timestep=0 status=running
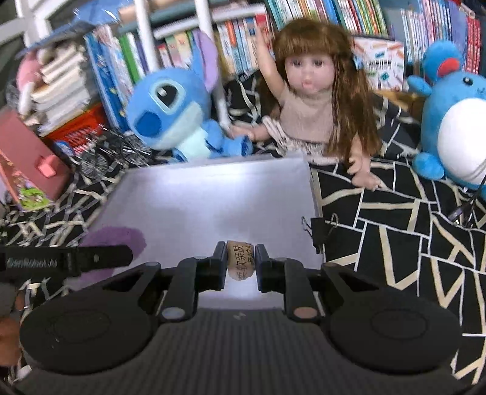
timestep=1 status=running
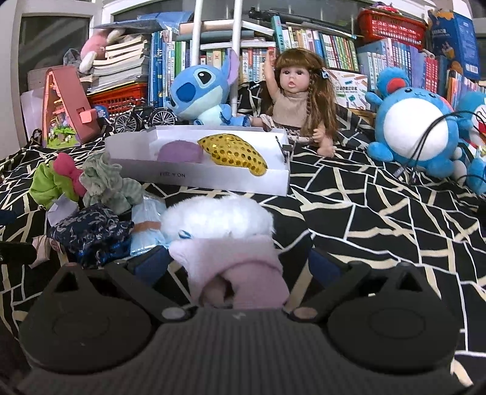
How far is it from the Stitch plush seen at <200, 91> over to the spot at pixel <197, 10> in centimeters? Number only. 27.2
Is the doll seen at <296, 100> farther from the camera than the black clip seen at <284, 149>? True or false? True.
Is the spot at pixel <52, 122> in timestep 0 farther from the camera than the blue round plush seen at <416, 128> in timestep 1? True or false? True.
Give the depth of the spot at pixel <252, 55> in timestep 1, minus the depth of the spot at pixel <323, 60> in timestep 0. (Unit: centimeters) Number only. 28.7
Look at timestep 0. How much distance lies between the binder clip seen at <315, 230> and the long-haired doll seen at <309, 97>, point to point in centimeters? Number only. 17.7
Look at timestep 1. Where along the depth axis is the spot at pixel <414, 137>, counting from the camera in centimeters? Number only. 32.7
